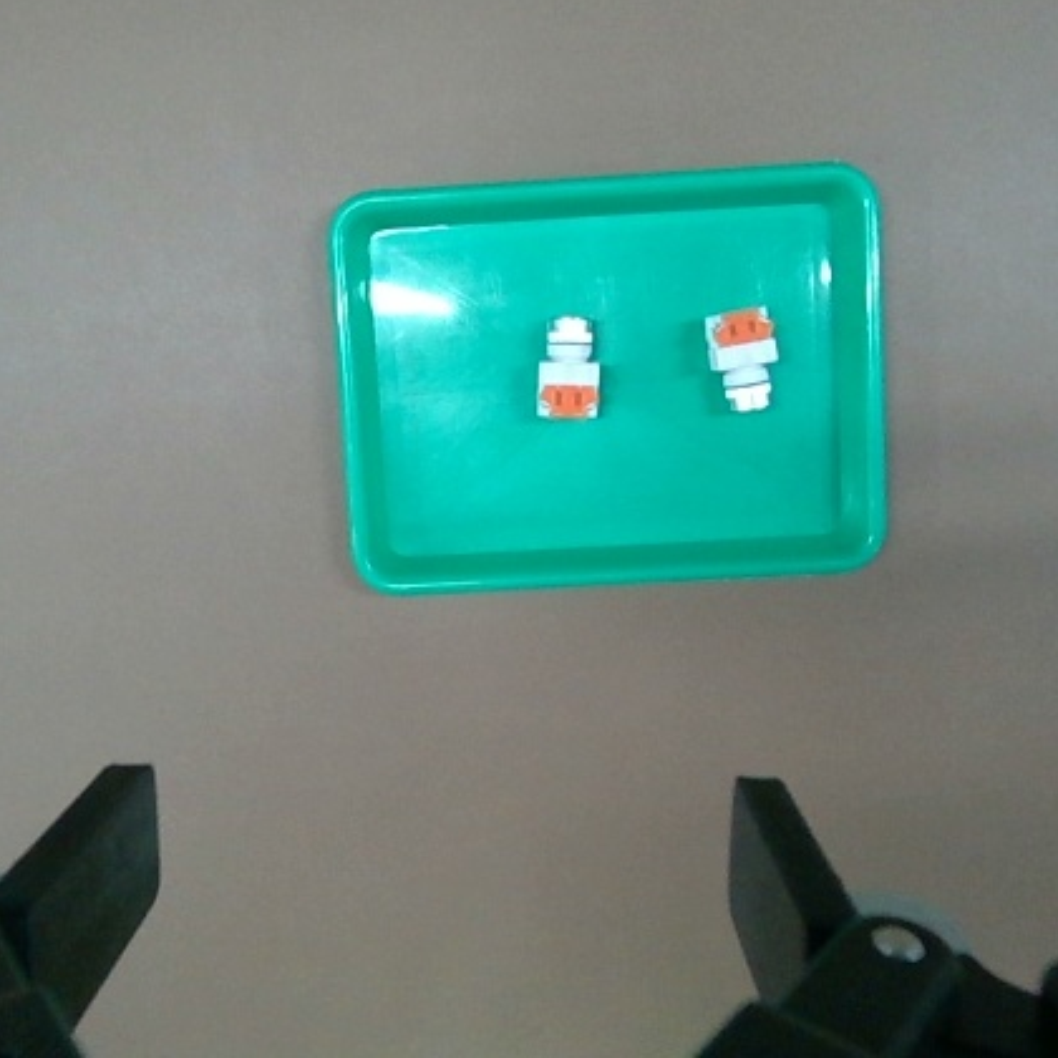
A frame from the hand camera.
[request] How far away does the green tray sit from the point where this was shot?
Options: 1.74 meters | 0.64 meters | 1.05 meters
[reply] 0.64 meters
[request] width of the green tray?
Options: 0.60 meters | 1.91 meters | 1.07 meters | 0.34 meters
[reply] 0.34 meters
